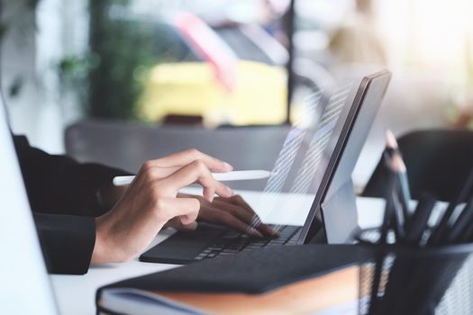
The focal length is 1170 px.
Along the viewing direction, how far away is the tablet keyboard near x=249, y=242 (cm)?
about 121.7 centimetres
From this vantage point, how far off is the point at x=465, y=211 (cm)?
about 84.8 centimetres
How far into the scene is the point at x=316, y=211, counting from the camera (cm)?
about 114.4 centimetres
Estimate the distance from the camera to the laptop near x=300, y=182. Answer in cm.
about 115.3 centimetres
